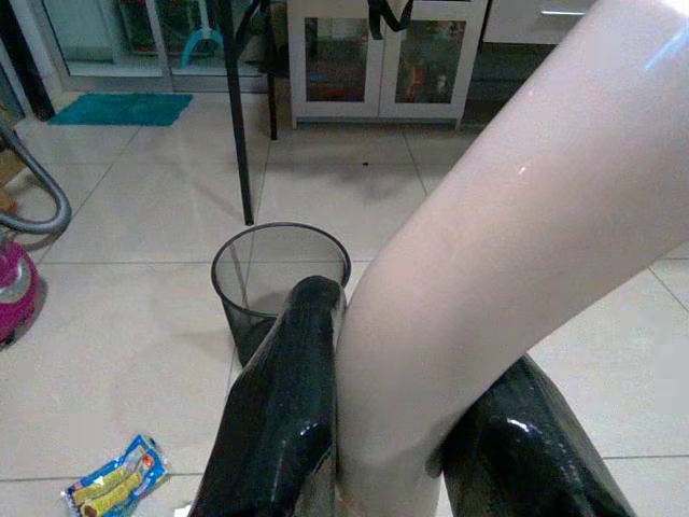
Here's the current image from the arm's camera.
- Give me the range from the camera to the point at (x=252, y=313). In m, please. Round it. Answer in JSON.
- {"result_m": 0.69}
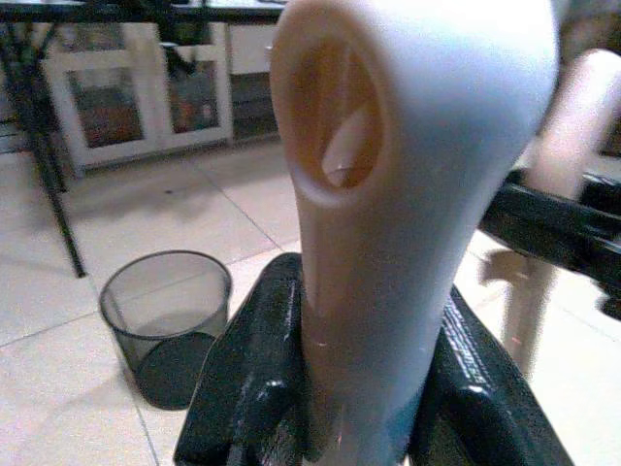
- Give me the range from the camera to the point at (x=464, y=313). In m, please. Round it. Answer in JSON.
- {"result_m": 0.07}
